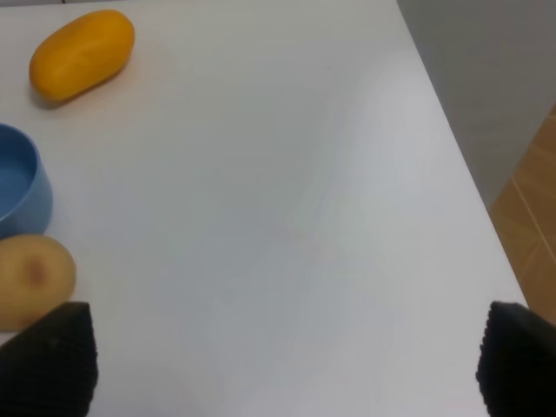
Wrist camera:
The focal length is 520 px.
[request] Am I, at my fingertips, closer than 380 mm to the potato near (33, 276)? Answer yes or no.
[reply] Yes
